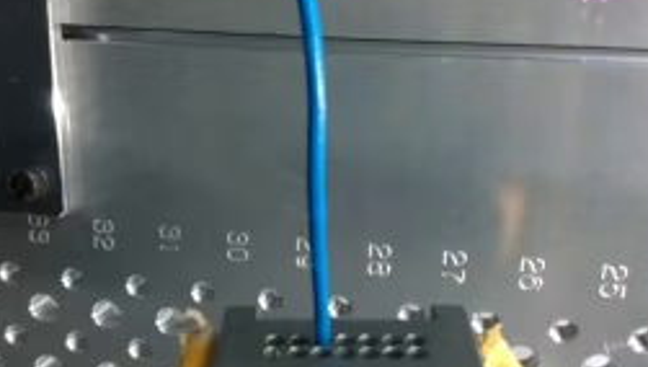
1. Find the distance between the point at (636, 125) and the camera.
18.8 cm
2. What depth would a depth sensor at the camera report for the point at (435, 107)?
19.6 cm
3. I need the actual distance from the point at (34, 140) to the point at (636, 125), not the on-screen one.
15.6 cm
